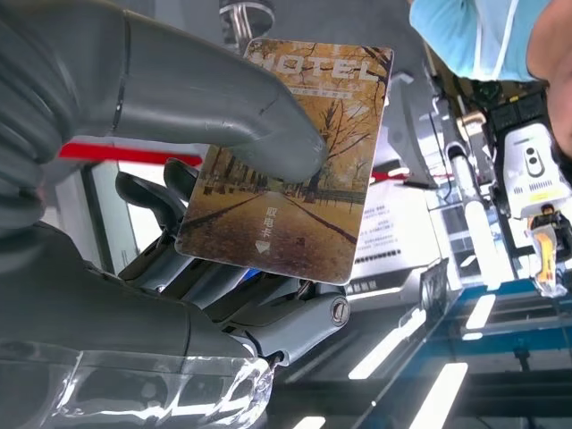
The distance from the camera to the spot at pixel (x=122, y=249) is 11.2 ft.
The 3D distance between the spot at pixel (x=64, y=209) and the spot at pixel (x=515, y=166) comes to 13.0 ft.
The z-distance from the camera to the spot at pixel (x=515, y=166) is 5.4 ft.
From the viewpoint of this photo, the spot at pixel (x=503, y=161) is 5.5 ft away.
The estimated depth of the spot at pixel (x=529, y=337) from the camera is 12.2 ft.
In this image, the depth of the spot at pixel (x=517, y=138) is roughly 5.2 ft.
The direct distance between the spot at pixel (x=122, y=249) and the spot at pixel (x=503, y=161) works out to 9.9 ft.
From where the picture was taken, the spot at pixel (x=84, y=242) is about 12.4 ft away.
